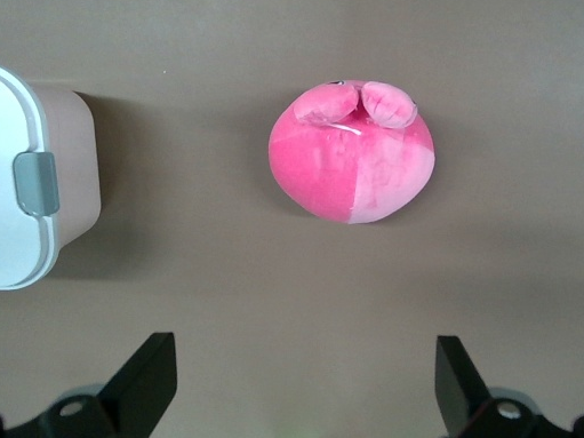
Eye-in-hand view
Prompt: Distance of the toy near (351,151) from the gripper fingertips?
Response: Around 29.4 centimetres, I'd say.

